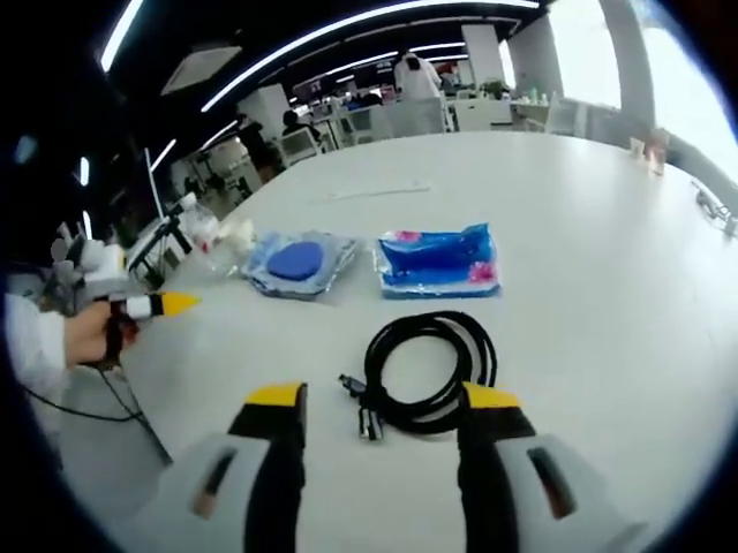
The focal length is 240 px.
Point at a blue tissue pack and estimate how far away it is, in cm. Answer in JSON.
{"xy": [416, 264], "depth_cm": 27.5}
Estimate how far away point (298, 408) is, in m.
0.084
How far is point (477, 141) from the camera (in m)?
0.661
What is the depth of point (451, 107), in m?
2.202
